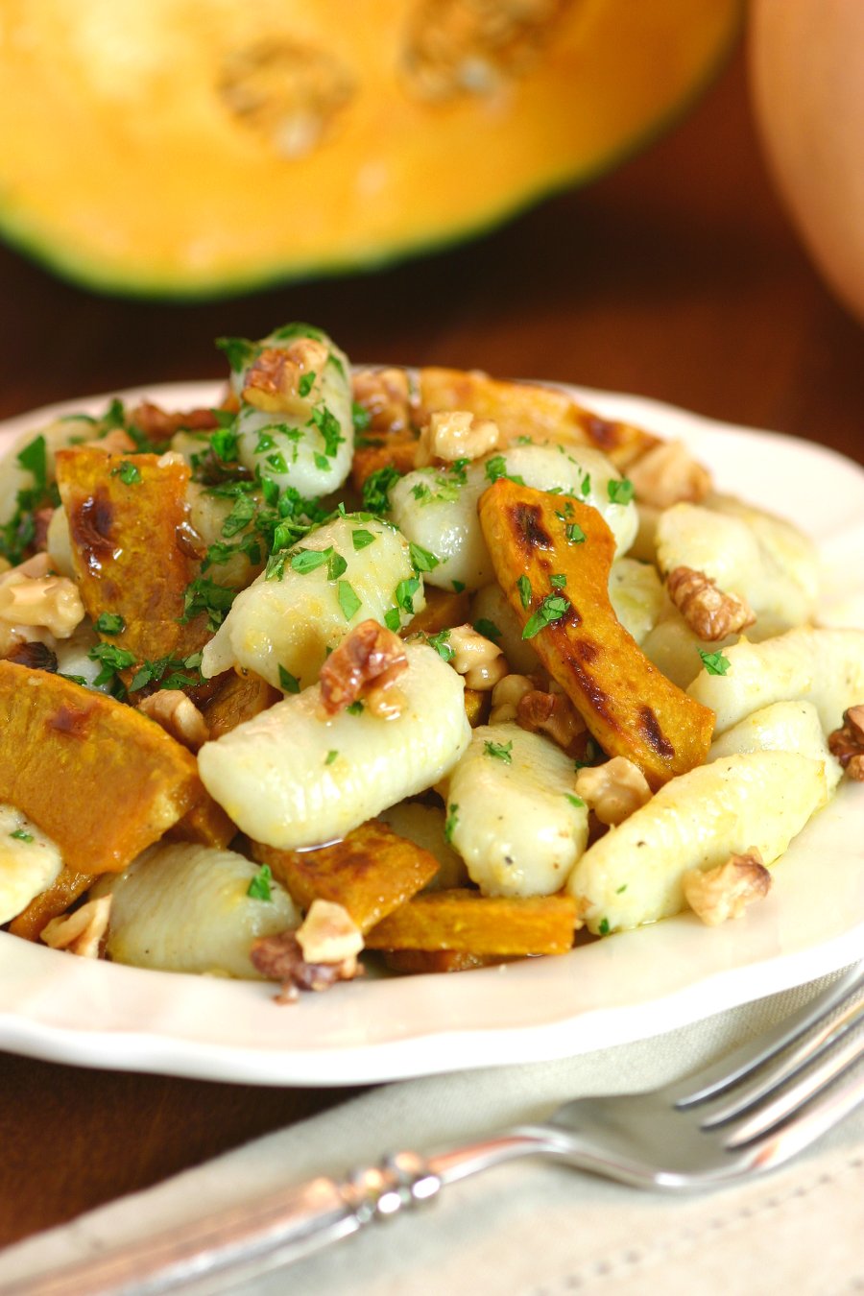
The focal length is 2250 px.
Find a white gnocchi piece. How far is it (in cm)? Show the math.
Position in the image: (338, 757)
Edge pixels: (219, 801), (463, 708)
Span in pixels = sqrt((463 - 219)^2 + (801 - 708)^2) = 261 px
Physical span: about 3.1 cm
Distance from the camera = focal length * physical span / span in pixels = 2250 * 3.1 / 261 = 26.7 cm
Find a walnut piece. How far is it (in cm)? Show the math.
Position in the image: (297, 967)
Edge pixels: (251, 954), (362, 974)
Span in pixels = sqrt((362 - 251)^2 + (974 - 954)^2) = 113 px
Physical span: about 1.3 cm
Distance from the camera = focal length * physical span / span in pixels = 2250 * 1.3 / 113 = 25.9 cm
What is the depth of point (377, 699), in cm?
26.5
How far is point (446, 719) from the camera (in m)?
0.271
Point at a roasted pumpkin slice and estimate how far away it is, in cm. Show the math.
Position in the image: (588, 630)
Edge pixels: (497, 482), (677, 773)
Span in pixels = sqrt((677 - 497)^2 + (773 - 482)^2) = 342 px
Physical span: about 4.4 cm
Distance from the camera = focal length * physical span / span in pixels = 2250 * 4.4 / 342 = 28.9 cm
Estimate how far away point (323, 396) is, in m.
0.310
